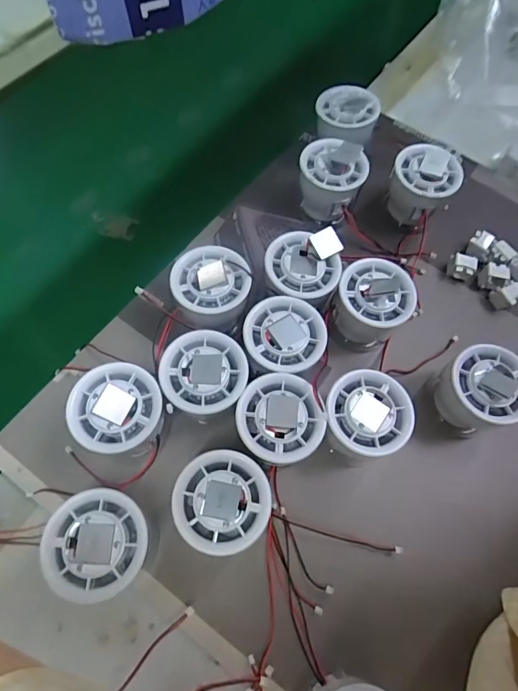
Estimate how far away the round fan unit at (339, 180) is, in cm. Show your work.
Opposite edges: (334, 138), (334, 222)
Real span ~ 7.4 cm
Span in pixels = 222 - 138 = 84 px
Focal length ~ 440 px
Distance = focal length * real span / span in pixels = 440 * 7.4 / 84 = 38.8 cm
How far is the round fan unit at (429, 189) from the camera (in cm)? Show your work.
Opposite edges: (415, 144), (414, 225)
Real span ~ 7.4 cm
Span in pixels = sqrt((415 - 414)**2 + (225 - 144)**2) = 81 px
Distance = focal length * real span / span in pixels = 440 * 7.4 / 81 = 40.2 cm
